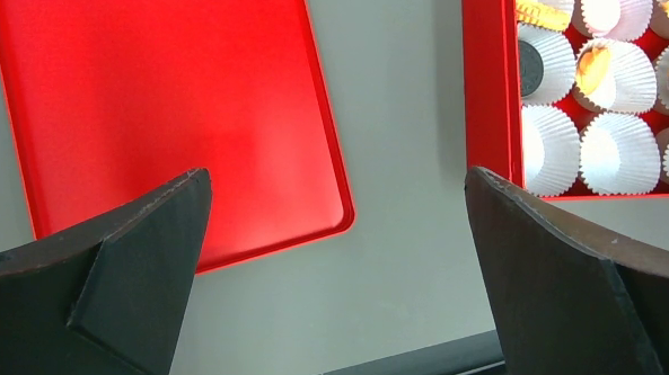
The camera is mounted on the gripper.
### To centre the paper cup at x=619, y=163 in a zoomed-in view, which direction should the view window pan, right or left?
Right

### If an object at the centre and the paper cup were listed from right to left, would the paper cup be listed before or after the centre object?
Before

